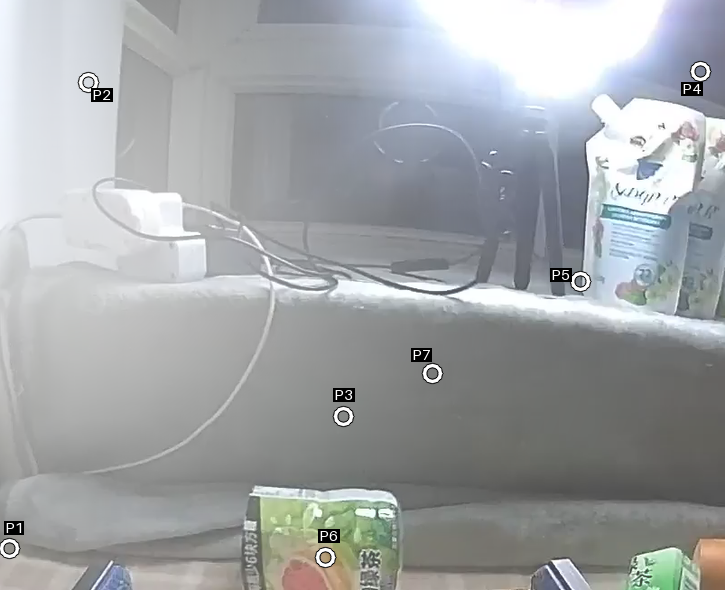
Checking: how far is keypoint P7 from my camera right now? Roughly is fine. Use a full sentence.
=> The camera's distance to keypoint P7 comes out to 41cm.
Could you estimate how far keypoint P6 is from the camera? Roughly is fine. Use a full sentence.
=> As far as I can tell, keypoint P6 is 30cm from the camera.
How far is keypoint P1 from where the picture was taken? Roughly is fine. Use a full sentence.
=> From the viewpoint of this photo, keypoint P1 is 35cm away.
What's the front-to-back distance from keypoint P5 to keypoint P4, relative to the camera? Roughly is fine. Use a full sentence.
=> Compared with keypoint P5, keypoint P4 is farther from the lens by 52cm.
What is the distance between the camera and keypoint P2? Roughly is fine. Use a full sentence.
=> Keypoint P2 is at a depth of 58cm.
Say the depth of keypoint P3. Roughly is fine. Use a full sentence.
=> Measured from the camera, keypoint P3 is 41cm away.
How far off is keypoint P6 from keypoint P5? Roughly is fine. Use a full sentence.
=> Taking depth into account, keypoint P5 and keypoint P6 are 43cm apart.
